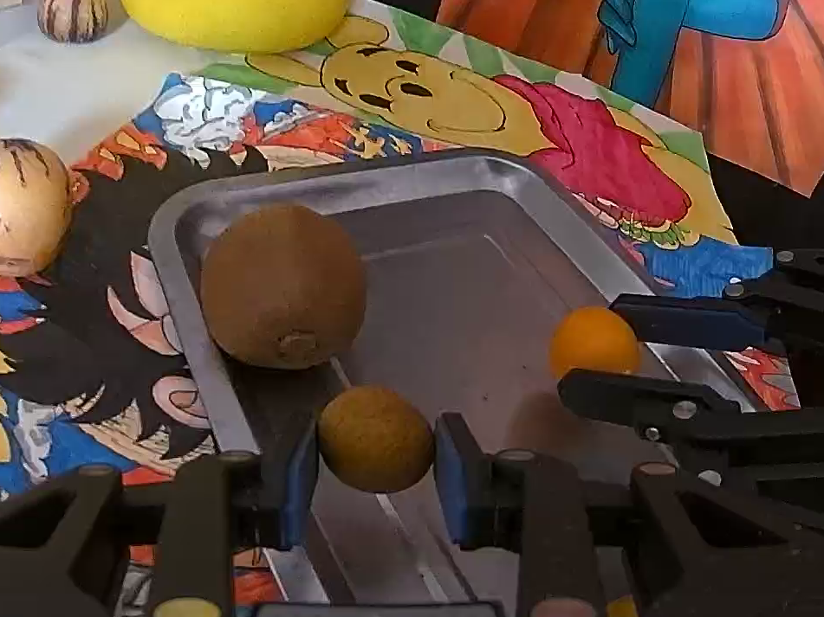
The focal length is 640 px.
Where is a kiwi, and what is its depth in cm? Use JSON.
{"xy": [285, 272], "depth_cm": 20.2}
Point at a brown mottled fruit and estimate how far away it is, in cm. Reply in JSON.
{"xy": [6, 194], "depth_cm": 19.5}
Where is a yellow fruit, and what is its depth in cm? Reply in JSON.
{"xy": [593, 338], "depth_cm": 20.8}
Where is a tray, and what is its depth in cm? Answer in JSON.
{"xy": [478, 253], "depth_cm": 29.2}
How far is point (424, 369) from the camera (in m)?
0.234
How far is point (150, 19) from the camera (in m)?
0.385
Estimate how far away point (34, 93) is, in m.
0.331
